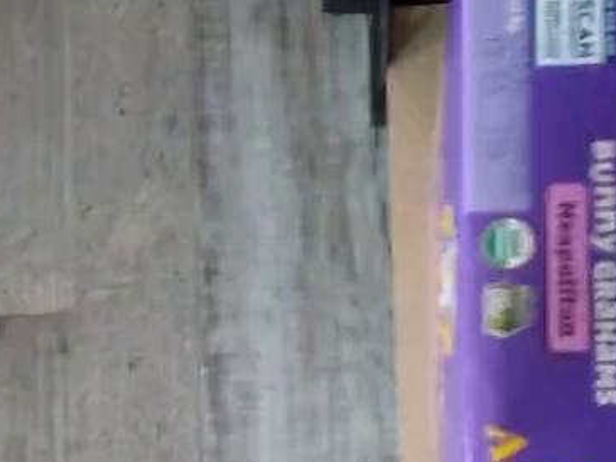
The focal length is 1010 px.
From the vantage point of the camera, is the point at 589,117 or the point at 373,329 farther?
the point at 373,329

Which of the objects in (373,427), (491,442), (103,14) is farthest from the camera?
(103,14)

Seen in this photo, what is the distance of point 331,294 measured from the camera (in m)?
0.467

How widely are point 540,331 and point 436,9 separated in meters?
0.239

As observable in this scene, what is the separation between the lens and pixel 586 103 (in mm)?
194

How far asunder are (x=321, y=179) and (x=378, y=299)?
0.062 meters

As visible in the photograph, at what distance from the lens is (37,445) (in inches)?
18.23

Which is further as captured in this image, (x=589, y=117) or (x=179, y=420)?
(x=179, y=420)

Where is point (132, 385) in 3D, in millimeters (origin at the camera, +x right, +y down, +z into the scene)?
(-80, 71, 465)

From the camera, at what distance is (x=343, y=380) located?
462mm

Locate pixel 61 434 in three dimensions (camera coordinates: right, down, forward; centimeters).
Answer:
(-11.2, 9.2, 46.3)

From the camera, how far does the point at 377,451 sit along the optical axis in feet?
1.499

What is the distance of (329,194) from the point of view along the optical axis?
47.3 centimetres

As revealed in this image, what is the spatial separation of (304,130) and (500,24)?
28.2cm

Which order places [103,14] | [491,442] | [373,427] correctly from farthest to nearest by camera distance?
1. [103,14]
2. [373,427]
3. [491,442]

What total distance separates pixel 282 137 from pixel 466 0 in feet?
0.919

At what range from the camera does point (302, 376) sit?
46.2cm

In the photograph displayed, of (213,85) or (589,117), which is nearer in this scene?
(589,117)

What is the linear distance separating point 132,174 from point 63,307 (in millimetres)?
70

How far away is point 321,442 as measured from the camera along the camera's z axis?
1.504 ft

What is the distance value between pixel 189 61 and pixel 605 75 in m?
0.315

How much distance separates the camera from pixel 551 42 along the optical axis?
0.196 m

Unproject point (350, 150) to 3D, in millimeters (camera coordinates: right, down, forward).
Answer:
(20, -37, 475)
